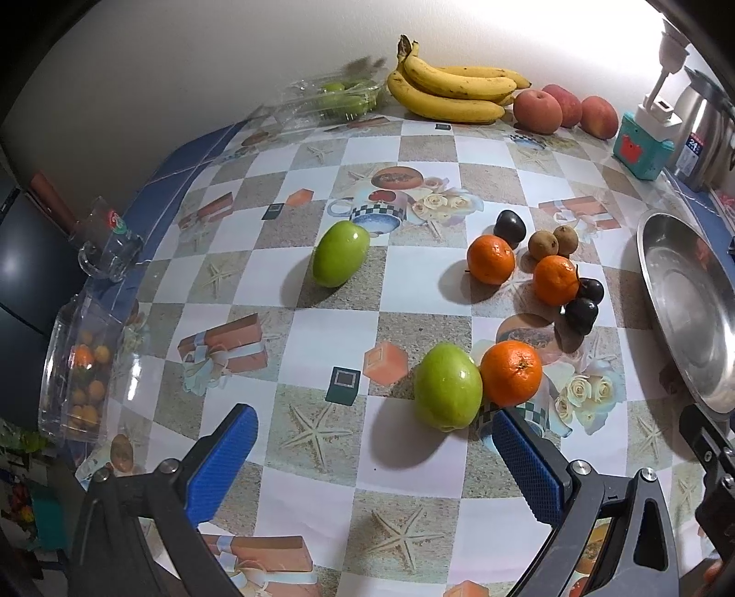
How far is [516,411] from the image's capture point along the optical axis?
0.314 feet

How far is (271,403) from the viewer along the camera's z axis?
0.187 m

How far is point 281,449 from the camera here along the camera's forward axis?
0.172 m

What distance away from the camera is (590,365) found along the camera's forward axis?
161 mm

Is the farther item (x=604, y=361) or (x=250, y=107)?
(x=250, y=107)

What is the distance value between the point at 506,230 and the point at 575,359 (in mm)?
114

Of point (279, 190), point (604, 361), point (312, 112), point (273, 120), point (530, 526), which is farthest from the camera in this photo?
point (273, 120)

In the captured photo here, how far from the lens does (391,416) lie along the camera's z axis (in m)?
0.172

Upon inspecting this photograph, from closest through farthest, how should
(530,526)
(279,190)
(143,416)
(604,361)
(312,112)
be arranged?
(530,526) < (604,361) < (143,416) < (279,190) < (312,112)

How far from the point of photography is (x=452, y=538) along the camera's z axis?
132 millimetres

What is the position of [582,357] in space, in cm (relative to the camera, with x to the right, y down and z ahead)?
(15.5, 2.5, 16.5)

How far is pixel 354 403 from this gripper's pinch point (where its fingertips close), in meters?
0.053

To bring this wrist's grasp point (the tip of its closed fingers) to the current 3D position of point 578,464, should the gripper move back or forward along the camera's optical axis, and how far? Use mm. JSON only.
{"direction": "back", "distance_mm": 70}

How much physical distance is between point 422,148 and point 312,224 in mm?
162

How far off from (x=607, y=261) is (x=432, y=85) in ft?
1.019

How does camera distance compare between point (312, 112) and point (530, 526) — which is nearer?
point (530, 526)

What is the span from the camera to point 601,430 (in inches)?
5.49

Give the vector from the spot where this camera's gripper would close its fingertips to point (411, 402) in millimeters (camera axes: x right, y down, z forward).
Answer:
(26, 16, 44)

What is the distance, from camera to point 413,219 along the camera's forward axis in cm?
23.8

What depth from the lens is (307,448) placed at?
6.72 inches

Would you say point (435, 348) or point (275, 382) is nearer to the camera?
point (435, 348)

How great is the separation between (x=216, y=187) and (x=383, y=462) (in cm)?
39.0

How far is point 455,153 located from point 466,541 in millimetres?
361

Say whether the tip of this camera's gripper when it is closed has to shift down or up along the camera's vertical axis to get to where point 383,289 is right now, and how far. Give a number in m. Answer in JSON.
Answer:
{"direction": "up", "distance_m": 0.061}

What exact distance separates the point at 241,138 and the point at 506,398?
549 mm

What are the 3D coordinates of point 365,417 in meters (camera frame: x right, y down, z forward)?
(-0.004, 0.060, 0.174)

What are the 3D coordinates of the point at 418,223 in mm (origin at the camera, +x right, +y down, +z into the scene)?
(41, -88, 235)
